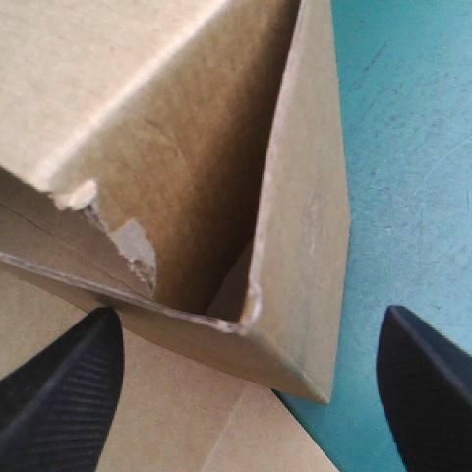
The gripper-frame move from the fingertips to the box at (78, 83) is 28 millimetres left, 65 millimetres up and 22 millimetres back.
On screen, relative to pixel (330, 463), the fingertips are higher.
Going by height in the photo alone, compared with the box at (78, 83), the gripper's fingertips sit lower.
